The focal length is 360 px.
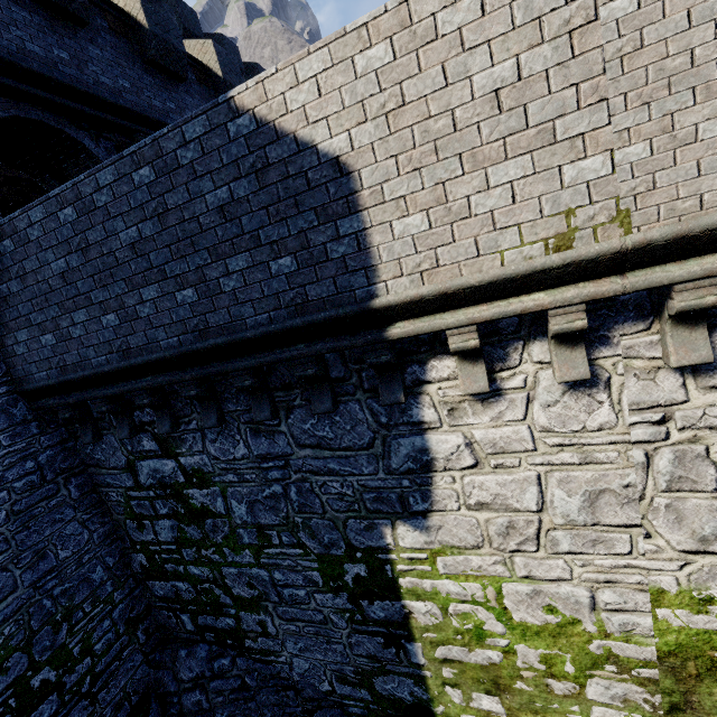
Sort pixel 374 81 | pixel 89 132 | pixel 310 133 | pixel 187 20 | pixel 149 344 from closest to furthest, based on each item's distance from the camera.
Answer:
1. pixel 374 81
2. pixel 310 133
3. pixel 149 344
4. pixel 89 132
5. pixel 187 20

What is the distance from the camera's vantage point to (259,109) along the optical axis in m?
3.73

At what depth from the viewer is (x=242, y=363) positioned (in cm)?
477

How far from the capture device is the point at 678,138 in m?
2.79

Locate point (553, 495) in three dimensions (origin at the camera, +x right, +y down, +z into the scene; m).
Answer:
(2.39, 1.68, 4.39)

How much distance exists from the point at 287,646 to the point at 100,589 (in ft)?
12.7

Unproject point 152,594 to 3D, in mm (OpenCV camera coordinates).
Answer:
(-4462, 5119, 7781)

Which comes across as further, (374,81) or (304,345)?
(304,345)

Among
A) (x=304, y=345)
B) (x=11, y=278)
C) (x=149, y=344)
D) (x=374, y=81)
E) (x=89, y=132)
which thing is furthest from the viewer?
(x=89, y=132)

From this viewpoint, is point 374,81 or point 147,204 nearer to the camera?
point 374,81

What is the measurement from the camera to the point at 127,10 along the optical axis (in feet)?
31.3

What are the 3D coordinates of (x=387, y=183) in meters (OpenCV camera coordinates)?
(0.28, -1.73, 3.54)

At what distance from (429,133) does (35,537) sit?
8.76m

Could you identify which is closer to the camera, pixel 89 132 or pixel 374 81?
pixel 374 81

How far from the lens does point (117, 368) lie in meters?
5.37

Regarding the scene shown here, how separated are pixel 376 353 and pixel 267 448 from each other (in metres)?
2.62

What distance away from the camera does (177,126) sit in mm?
4062

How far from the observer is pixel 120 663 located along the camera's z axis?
7.21m

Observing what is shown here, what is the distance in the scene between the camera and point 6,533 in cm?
598

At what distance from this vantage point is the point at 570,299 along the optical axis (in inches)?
133

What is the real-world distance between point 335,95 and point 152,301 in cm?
343

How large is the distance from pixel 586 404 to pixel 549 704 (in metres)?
4.76

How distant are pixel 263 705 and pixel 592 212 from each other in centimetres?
1008
